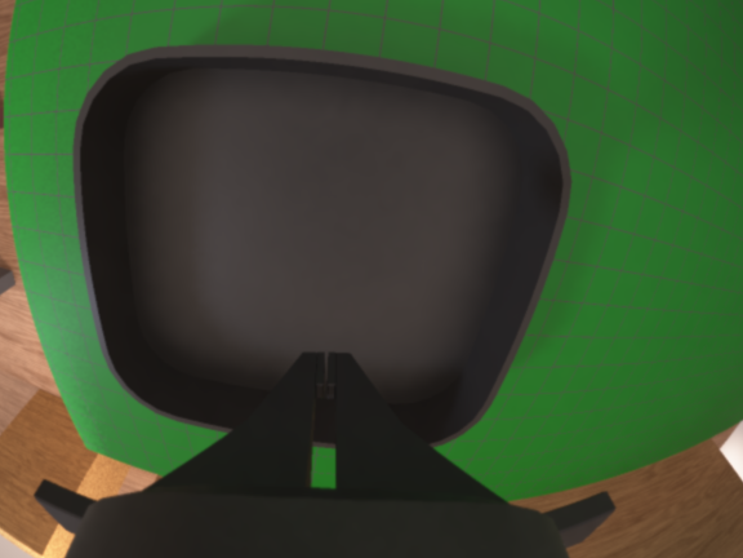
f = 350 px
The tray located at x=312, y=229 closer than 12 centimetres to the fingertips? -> Yes
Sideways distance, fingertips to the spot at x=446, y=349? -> I'd say 7.2 centimetres right.
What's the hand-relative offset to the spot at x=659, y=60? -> Travel 21.3 centimetres right, 14.2 centimetres up and 7.3 centimetres forward.
